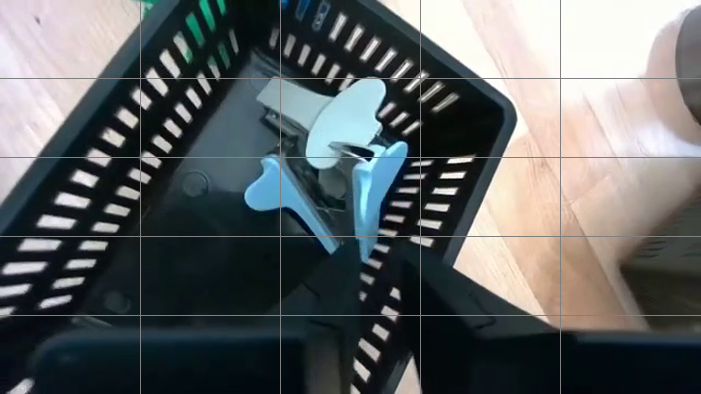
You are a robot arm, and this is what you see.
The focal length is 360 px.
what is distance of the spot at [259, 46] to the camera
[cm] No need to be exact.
15 cm
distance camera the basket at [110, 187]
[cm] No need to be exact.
11 cm
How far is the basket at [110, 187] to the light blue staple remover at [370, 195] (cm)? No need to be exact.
8 cm
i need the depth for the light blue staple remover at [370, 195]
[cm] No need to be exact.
12 cm
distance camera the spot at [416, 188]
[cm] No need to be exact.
14 cm
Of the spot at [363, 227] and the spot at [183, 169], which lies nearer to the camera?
the spot at [363, 227]
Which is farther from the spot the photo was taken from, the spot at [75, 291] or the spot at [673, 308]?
the spot at [673, 308]
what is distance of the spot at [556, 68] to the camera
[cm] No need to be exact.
20 cm
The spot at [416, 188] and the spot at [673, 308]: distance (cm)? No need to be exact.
17 cm
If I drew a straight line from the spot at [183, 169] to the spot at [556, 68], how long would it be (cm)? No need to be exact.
20 cm
